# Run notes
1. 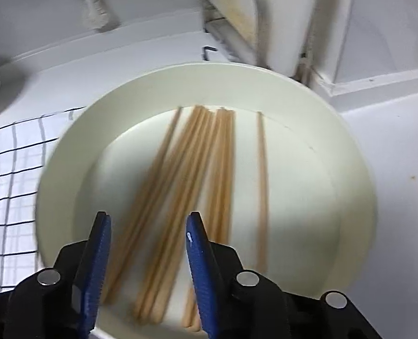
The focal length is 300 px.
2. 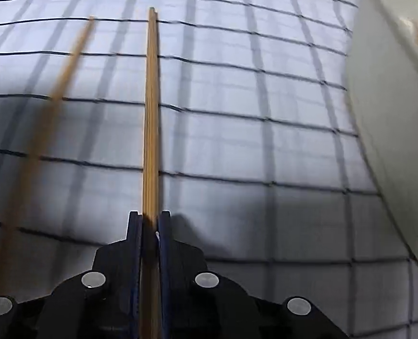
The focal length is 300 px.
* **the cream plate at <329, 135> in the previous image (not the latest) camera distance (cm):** 28.1
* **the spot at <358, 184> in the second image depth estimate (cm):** 15.7
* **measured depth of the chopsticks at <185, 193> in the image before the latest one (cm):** 28.4
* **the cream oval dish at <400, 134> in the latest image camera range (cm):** 11.8
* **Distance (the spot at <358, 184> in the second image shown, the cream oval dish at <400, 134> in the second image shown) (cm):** 4.6
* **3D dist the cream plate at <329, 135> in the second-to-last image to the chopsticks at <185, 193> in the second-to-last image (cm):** 15.6
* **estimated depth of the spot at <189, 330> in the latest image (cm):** 6.7
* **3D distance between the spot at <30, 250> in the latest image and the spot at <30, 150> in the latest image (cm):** 5.4
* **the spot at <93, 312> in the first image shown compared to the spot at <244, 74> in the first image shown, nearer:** spot at <93, 312> in the first image shown
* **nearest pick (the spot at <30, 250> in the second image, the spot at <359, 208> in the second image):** spot at <30, 250> in the second image
